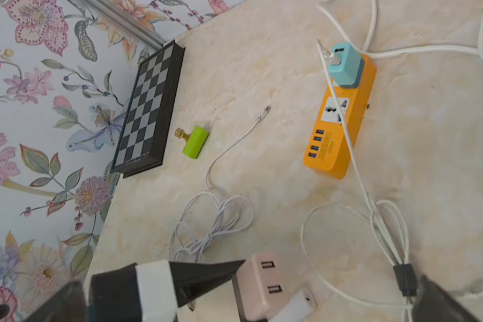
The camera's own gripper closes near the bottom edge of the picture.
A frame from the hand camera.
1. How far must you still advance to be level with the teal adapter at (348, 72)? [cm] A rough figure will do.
34 cm forward.
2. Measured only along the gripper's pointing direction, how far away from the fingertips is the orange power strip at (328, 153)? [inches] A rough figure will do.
Around 12 in to go.
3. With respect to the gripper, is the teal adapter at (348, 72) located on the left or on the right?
Pretty sure it's right.
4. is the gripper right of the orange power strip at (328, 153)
No.
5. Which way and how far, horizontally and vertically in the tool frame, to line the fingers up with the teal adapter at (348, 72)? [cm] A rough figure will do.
Aligning the claw with the teal adapter at (348, 72) in the gripper frame takes 12 cm right and 6 cm down.
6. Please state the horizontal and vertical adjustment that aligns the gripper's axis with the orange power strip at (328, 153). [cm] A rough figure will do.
The gripper should go 10 cm right and 14 cm down.
